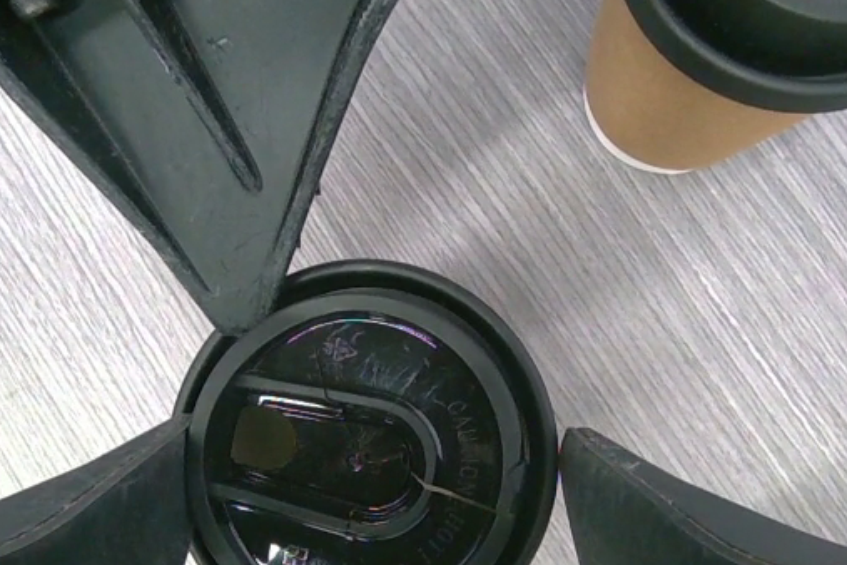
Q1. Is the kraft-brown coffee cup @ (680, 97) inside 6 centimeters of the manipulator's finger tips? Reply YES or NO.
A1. NO

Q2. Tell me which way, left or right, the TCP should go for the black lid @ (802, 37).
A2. right

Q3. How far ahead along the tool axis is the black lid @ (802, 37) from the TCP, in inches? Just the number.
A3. 2.3

